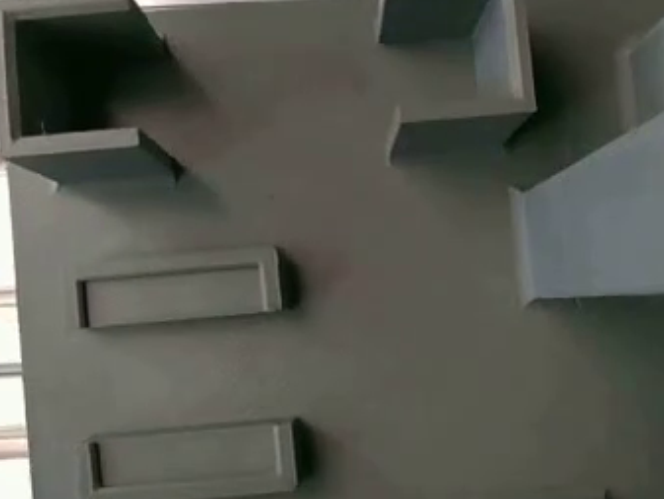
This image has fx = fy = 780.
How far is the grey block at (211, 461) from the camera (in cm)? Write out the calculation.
Physical span ≈ 5.5 cm
Edges: (87, 472), (296, 455)
Span in the image = sqrt((296 - 87)^2 + (472 - 455)^2) = 210 px
Depth = focal length * physical span / span in the image = 780 * 5.5 / 210 = 20.4 cm
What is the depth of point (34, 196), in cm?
22.0
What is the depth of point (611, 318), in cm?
22.0
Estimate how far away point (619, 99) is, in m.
0.223
